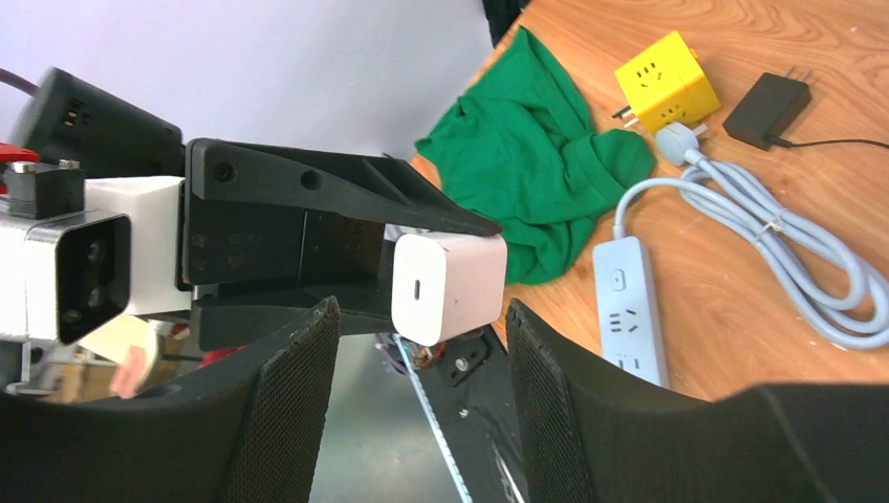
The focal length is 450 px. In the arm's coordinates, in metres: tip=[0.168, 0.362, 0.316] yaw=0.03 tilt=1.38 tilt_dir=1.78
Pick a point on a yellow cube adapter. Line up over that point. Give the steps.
Yellow cube adapter: pixel (665, 84)
Where the gripper would land: (692, 398)
Gap right in the image ≈ 0.051 m, ignoring height (the point only appears left of the landing spot because of the viewpoint)
Gap up in the image ≈ 0.240 m
Image right, in the arm's axes = (cos(yaw), sin(yaw)) = (cos(0.03), sin(0.03)) = (1.000, 0.030)
Image up, in the arm's axes = (-sin(yaw), cos(yaw)) = (-0.030, 1.000)
Move = gap right × image right + gap up × image up = 0.051 × (1.000, 0.030) + 0.240 × (-0.030, 1.000) = (0.044, 0.242) m
Target = tip + move = (0.168, 0.362) + (0.044, 0.242) = (0.212, 0.604) m
Distance to move = √(0.044² + 0.242²) = 0.246 m
Lined up before moving (within 0.02 m)? 0.246 ≥ 0.02, so no
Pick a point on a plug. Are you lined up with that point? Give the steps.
Plug: pixel (776, 99)
Where the gripper would land: (692, 398)
Gap right in the image ≈ 0.116 m
Gap up in the image ≈ 0.207 m
Image right, in the arm's axes = (cos(yaw), sin(yaw)) = (cos(0.03), sin(0.03)) = (1.000, 0.030)
Image up, in the arm's axes = (-sin(yaw), cos(yaw)) = (-0.030, 1.000)
Move = gap right × image right + gap up × image up = 0.116 × (1.000, 0.030) + 0.207 × (-0.030, 1.000) = (0.110, 0.210) m
Target = tip + move = (0.168, 0.362) + (0.110, 0.210) = (0.278, 0.572) m
Distance to move = √(0.110² + 0.210²) = 0.237 m
Lined up (within 0.02 m)? 0.237 ≥ 0.02, so no
